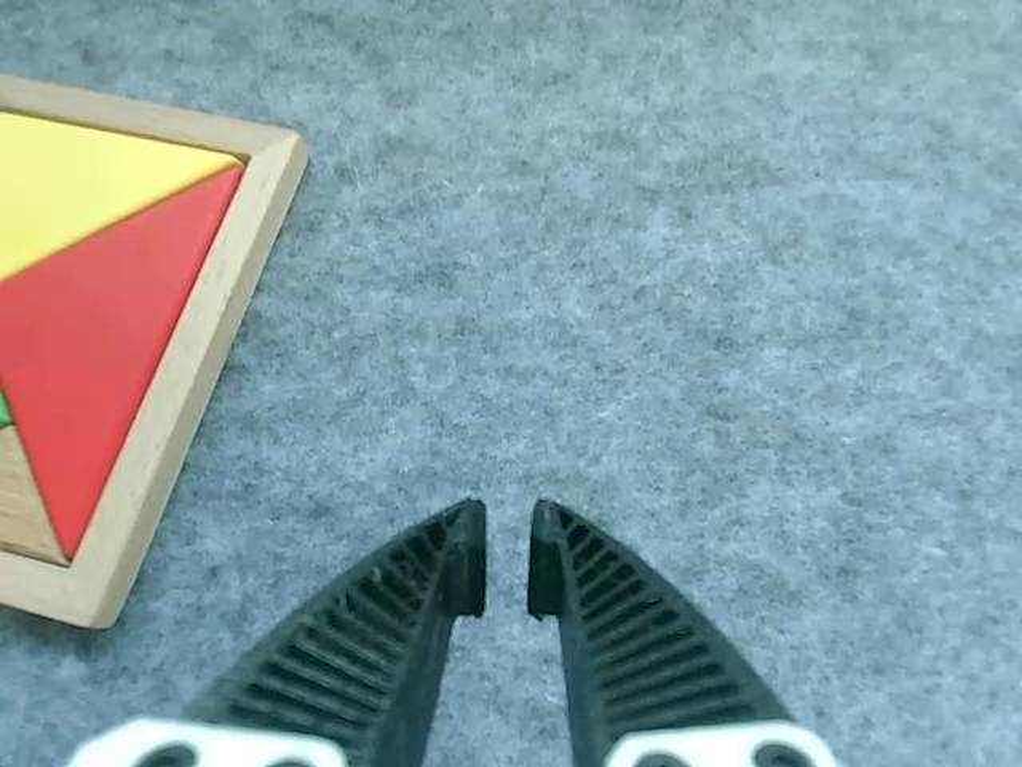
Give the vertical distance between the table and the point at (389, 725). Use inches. Its height is 2.7 inches.
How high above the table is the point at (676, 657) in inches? Its height is 2.3 inches.
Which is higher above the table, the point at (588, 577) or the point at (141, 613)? The point at (588, 577) is higher.
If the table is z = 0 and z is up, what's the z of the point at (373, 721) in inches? It's 2.7 inches up.
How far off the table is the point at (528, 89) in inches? Its height is 0.0 inches.
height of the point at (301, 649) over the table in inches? It's 2.5 inches up.
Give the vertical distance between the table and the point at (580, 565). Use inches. It's 1.7 inches up.
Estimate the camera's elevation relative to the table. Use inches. The camera is at 6.2 inches.
